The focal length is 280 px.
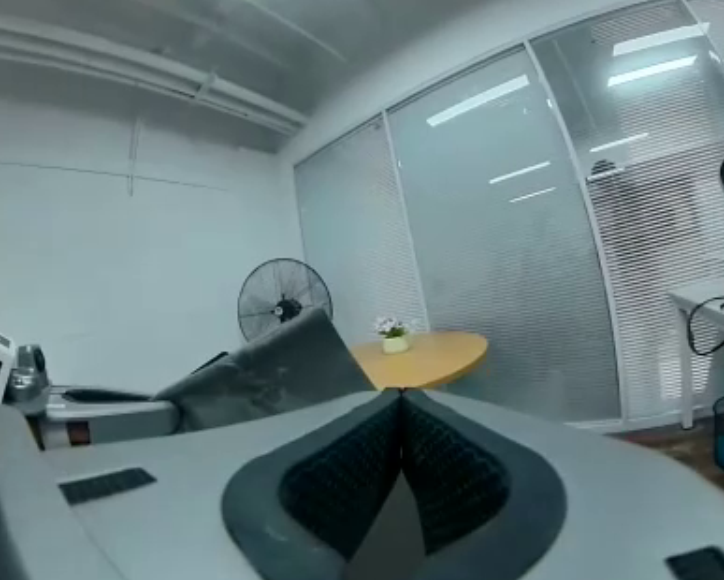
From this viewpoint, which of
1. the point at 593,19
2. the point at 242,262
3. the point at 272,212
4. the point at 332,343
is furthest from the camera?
the point at 272,212

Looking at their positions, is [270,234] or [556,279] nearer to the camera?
[556,279]

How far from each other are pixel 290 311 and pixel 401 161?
4.472ft

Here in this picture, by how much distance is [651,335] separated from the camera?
99.1cm

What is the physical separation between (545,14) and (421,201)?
1498 mm

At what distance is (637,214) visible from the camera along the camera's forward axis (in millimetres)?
972

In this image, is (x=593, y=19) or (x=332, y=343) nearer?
(x=332, y=343)

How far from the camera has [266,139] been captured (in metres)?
2.566

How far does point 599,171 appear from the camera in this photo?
3.463 feet

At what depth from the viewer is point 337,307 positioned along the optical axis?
2305 millimetres

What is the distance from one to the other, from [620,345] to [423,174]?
154.1 cm

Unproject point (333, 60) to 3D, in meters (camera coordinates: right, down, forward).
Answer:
(-0.322, -2.063, 2.078)

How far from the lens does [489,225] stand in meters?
1.479

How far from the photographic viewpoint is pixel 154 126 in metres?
1.790

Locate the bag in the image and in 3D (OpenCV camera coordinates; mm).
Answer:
[270, 360], at (-78, 60, 237)

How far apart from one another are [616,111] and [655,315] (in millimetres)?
1106

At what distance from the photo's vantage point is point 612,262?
1087 millimetres

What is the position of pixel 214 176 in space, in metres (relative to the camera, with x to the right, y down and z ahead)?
(-1.266, -0.909, 2.146)
